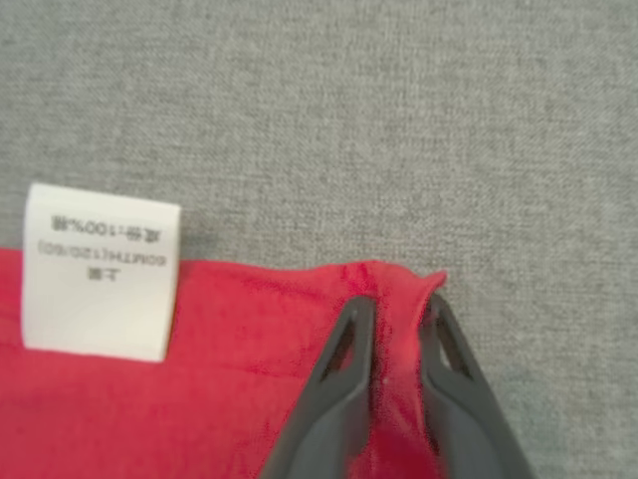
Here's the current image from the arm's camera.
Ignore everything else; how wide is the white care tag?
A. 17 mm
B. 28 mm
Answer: B. 28 mm
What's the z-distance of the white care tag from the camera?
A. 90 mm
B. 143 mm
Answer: A. 90 mm
